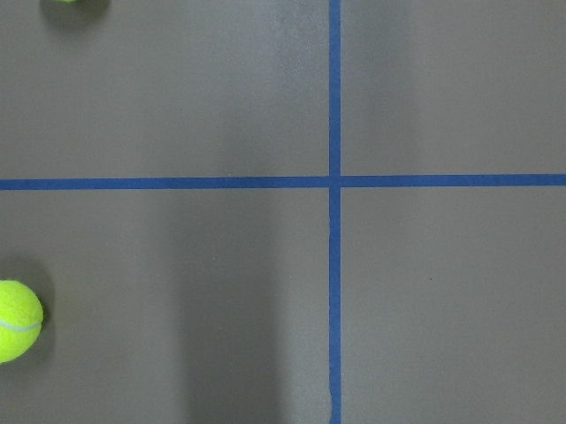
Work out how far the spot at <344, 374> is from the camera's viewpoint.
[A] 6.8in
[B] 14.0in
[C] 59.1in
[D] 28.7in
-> [B] 14.0in
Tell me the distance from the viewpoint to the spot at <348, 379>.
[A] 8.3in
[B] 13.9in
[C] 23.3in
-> [B] 13.9in
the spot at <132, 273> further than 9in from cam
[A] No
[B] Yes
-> [B] Yes
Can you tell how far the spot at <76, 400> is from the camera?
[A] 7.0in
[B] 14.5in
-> [B] 14.5in
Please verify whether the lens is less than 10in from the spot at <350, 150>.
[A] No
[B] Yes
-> [A] No
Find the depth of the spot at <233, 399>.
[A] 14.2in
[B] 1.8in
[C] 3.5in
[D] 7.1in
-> [A] 14.2in
